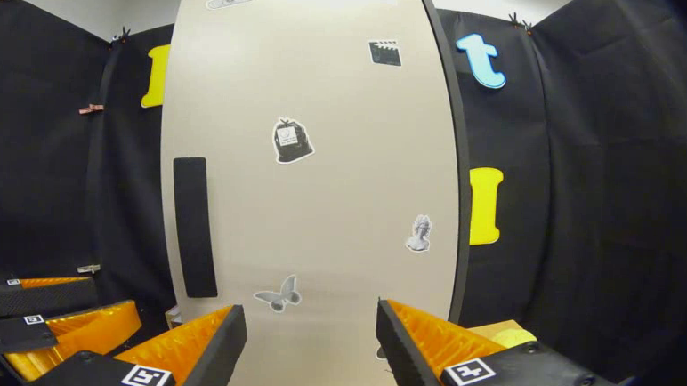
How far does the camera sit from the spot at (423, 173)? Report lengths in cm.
36.5
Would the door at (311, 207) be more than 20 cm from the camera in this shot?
Yep
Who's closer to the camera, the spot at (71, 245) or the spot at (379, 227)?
spot at (379, 227)
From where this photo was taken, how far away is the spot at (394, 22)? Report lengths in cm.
35.4
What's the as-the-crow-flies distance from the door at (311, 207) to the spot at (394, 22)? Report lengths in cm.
33.2
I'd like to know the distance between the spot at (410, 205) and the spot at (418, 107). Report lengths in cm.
14.9
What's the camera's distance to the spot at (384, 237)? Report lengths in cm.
35.2
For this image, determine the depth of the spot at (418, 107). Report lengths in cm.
36.2
